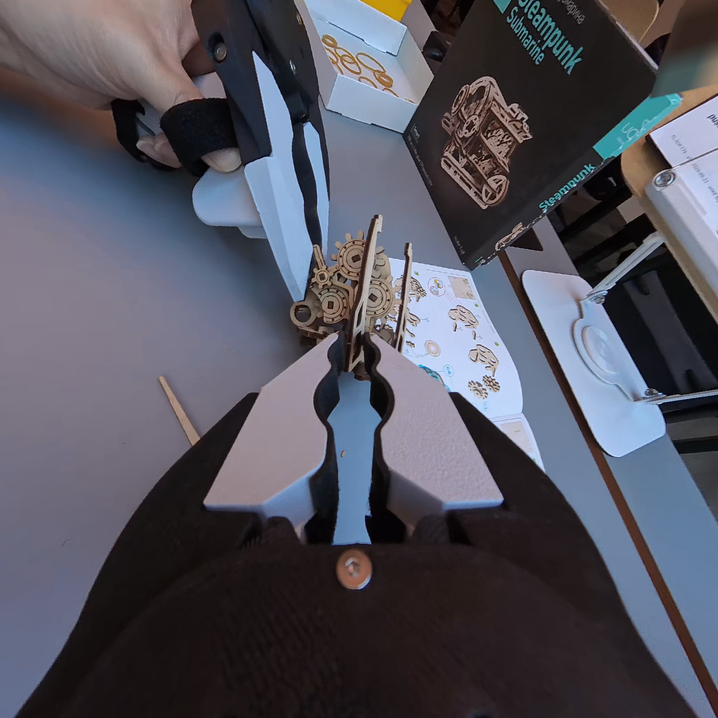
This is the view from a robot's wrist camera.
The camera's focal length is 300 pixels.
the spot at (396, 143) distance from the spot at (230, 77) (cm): 29
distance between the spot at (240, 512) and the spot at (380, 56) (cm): 59
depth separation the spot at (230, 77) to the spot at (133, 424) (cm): 3
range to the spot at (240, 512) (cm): 6
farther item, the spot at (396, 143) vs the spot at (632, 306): spot at (632, 306)
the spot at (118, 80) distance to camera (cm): 13
